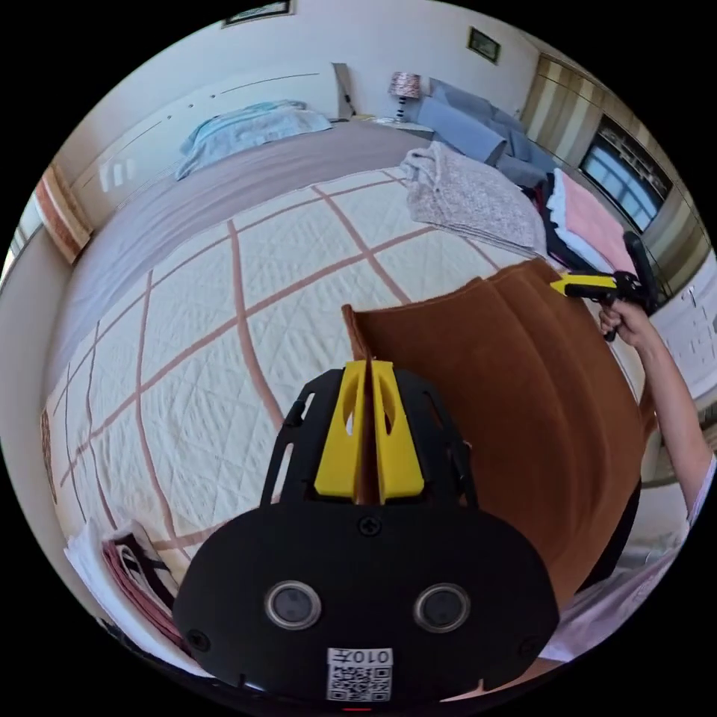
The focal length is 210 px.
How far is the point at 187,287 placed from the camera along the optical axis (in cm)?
25.5

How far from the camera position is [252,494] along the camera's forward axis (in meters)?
0.169

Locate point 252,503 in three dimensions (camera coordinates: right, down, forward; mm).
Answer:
(-109, 137, 166)

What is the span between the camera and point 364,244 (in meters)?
0.290

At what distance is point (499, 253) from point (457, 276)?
0.142 metres

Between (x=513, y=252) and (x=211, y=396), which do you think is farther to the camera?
(x=513, y=252)

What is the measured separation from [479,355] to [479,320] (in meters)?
0.050

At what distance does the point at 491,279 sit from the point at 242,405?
0.376 m

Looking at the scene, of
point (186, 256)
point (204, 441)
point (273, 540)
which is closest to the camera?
point (273, 540)

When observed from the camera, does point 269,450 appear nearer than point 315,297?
Yes

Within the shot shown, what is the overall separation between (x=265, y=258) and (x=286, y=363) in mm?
183

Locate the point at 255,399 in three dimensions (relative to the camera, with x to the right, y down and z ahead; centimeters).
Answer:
(-11.1, 3.5, 20.3)

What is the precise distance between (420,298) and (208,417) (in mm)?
293

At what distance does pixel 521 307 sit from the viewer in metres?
0.245

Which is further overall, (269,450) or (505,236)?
(505,236)

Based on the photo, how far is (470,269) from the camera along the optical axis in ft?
0.924

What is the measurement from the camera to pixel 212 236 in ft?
0.990

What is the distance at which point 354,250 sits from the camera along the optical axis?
0.285m

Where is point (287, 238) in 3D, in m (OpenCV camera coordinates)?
(-0.118, -0.207, 0.292)

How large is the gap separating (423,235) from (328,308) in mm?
218

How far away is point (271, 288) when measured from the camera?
25.4 cm

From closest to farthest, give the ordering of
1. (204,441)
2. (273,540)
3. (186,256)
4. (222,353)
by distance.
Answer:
(273,540) → (204,441) → (222,353) → (186,256)

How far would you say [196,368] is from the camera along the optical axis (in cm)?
21.1
